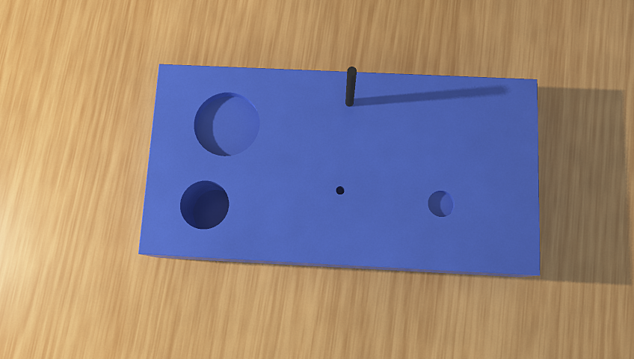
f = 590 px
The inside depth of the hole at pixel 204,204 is 3 cm.
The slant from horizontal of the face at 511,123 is 0°.
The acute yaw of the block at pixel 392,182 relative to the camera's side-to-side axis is 3°.
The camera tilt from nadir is 11°.
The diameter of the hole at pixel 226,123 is 4 cm.
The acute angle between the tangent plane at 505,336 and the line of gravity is 90°.
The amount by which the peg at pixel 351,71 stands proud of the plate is 5 cm.
